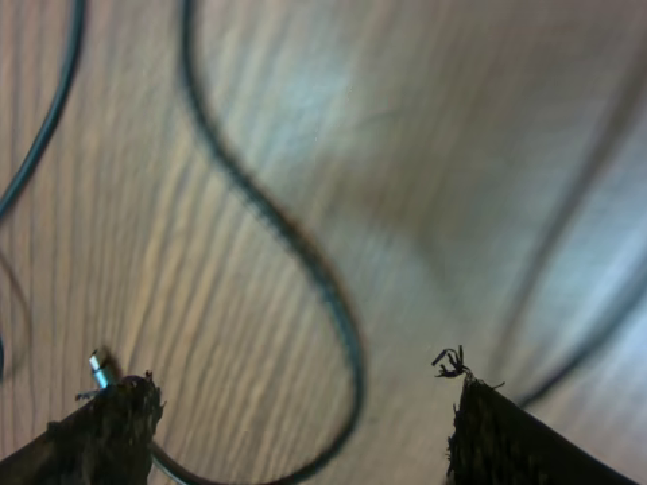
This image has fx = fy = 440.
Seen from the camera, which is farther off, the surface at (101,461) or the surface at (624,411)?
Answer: The surface at (624,411)
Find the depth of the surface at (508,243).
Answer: 165 millimeters
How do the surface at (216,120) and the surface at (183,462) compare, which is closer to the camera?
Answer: The surface at (216,120)
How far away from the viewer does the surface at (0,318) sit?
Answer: 219 millimeters
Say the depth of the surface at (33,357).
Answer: 224 millimeters
